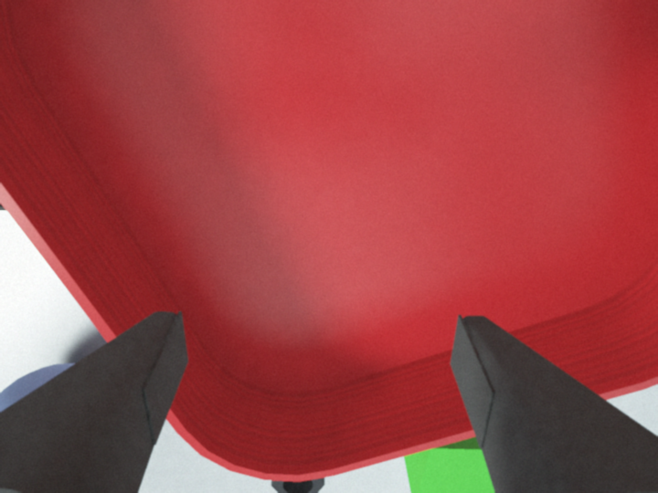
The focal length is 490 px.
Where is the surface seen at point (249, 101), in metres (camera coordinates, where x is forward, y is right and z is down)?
(0.180, -0.029, -0.054)

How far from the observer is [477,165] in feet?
0.64

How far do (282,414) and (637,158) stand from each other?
19.1 centimetres

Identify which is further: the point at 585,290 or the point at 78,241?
the point at 585,290

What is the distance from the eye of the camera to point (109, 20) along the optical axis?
6.53 inches

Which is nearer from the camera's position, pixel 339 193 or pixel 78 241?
pixel 78 241

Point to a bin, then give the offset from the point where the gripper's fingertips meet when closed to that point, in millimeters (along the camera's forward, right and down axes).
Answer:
(341, 201), offset (82, 7, -41)

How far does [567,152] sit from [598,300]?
3.07 inches

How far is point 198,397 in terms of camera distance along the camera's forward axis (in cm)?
20.9

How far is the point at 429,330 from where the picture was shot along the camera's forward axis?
0.761ft

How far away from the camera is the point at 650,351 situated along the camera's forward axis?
0.19 metres

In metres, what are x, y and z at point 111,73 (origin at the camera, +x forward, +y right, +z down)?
(0.174, -0.078, -0.062)

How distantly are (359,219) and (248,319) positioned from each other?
71 mm

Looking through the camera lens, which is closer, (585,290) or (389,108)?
(389,108)

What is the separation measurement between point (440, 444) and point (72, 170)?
17.8 centimetres

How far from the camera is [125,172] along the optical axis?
0.19 meters

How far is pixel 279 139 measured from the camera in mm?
187

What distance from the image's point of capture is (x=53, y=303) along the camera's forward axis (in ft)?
0.73
